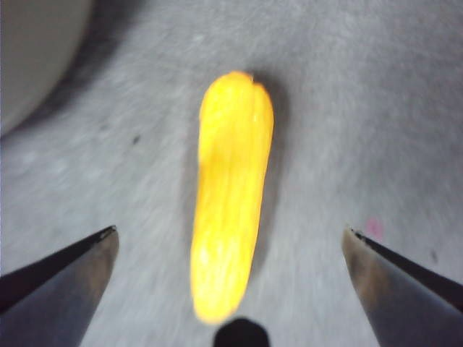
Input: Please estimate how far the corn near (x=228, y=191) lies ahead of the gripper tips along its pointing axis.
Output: 4.2 centimetres
